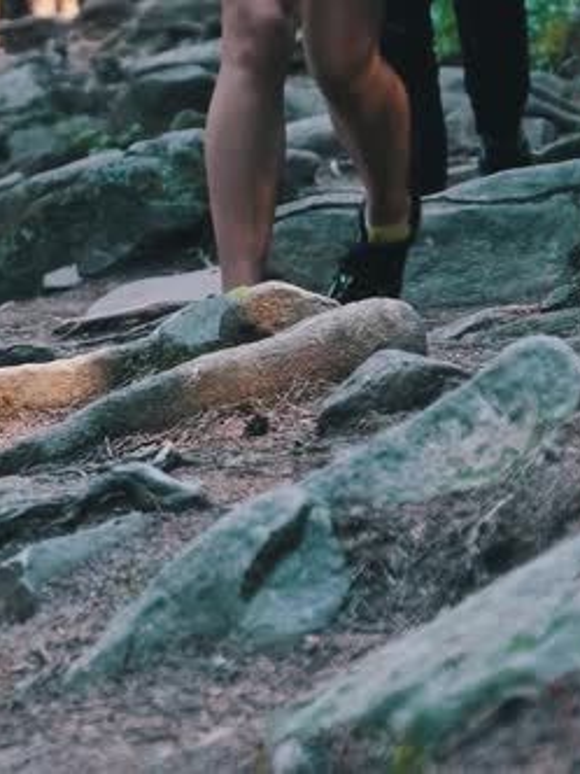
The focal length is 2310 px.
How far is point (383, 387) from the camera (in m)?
3.857
